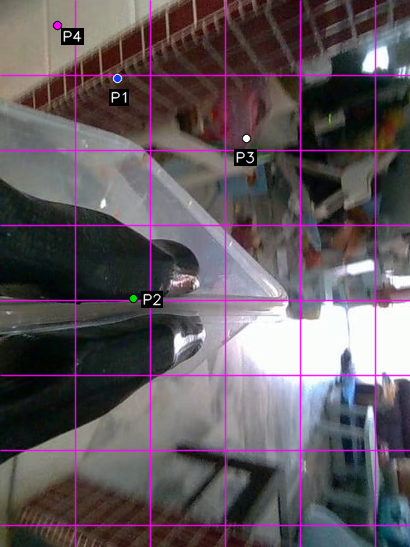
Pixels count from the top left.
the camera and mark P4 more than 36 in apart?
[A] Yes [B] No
B
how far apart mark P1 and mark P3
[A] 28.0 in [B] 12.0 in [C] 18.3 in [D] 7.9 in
C
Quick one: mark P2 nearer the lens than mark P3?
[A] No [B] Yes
B
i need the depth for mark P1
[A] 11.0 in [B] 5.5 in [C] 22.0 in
C
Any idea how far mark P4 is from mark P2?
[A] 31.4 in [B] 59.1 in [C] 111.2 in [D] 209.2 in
A
